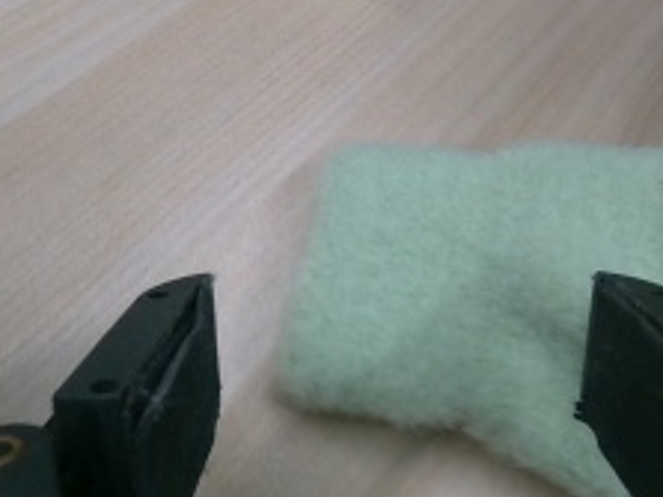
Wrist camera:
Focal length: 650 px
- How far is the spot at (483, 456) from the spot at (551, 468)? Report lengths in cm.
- about 1.4 centimetres
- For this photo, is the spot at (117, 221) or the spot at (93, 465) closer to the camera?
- the spot at (93, 465)
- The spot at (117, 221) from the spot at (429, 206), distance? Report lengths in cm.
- about 6.8 centimetres
